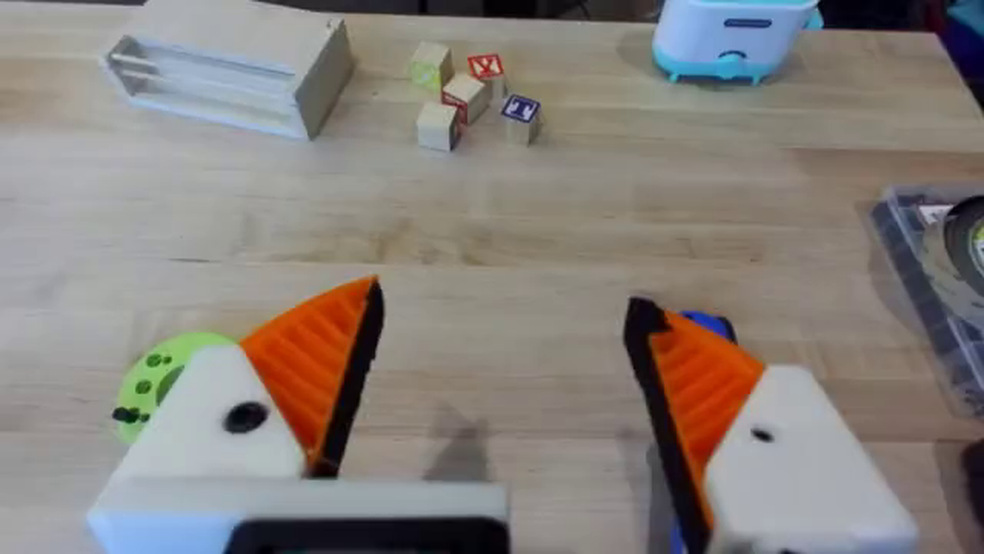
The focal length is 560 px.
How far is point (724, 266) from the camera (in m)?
0.465
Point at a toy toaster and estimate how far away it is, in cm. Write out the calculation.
Location: (723, 39)
Endpoints: (652, 42), (794, 42)
Size in the image = 794 - 652 = 142 px
Actual size: about 12.8 cm
Depth = focal length * actual size / size in the image = 560 * 12.8 / 142 = 50.5 cm
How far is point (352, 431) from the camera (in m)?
0.386
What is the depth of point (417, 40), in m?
0.592
